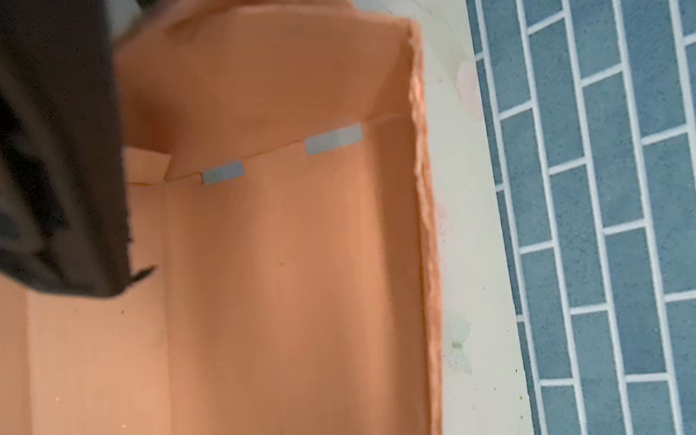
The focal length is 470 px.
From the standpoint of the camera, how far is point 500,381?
1.277 ft

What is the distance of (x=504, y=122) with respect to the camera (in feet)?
1.554

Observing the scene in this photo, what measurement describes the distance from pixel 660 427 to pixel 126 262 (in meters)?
0.437

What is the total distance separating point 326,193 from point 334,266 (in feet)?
0.061

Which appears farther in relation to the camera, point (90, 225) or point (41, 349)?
point (41, 349)

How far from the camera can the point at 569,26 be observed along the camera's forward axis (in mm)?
435

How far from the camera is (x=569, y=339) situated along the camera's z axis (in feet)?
1.348

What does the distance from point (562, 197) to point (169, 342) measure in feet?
1.211

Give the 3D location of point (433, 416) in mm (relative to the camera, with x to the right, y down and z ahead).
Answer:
(16, 35, 83)

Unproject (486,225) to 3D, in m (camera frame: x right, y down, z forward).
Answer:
(0.131, 0.007, 0.431)

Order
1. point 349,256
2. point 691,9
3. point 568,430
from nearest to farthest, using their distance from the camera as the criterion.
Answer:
1. point 349,256
2. point 691,9
3. point 568,430

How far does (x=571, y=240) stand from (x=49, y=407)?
1.309ft

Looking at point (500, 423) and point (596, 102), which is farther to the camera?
point (596, 102)

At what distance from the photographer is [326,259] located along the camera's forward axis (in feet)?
0.434

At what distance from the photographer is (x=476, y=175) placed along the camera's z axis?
437mm

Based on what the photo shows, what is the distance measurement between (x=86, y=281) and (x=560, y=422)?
17.64 inches

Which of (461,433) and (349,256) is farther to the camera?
(461,433)

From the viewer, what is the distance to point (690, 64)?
0.363 meters

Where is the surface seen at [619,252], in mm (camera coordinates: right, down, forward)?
(241, 27, 387)

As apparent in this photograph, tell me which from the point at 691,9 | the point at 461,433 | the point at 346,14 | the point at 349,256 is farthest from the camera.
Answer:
the point at 691,9

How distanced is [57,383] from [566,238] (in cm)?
39.5

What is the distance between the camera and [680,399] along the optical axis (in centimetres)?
34.1

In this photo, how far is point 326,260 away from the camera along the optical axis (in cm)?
13.2
